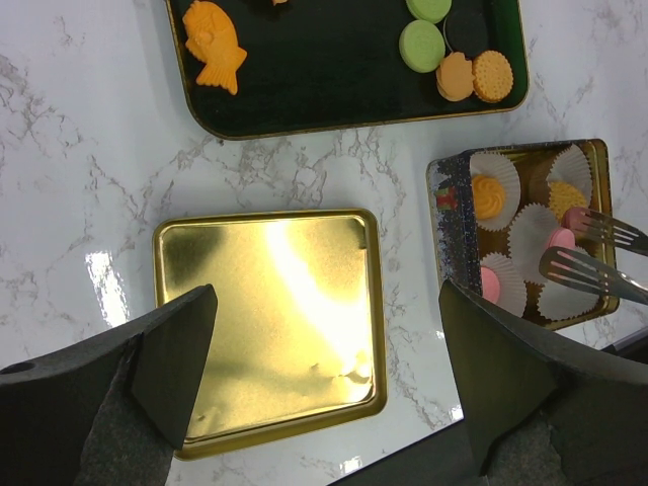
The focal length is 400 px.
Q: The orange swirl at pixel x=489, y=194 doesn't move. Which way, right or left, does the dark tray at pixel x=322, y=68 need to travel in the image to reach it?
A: Right
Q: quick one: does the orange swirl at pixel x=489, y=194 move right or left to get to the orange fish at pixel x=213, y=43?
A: Left
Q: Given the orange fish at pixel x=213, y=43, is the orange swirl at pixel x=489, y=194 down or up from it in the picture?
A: Down
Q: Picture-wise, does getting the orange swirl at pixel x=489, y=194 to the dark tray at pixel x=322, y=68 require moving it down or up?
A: Up
